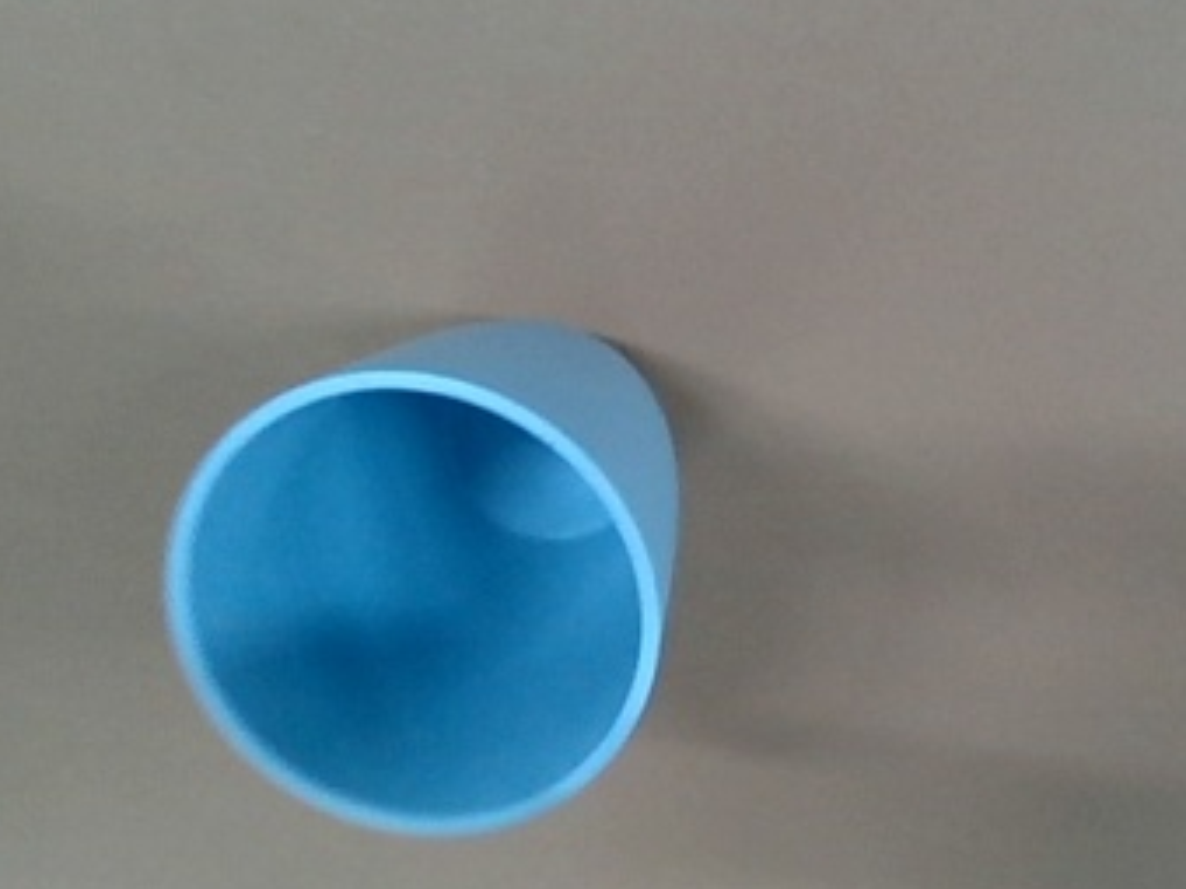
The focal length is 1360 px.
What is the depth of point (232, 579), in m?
0.225
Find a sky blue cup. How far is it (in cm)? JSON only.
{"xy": [421, 558], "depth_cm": 28.7}
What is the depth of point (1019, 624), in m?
0.317
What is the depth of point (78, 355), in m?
0.309
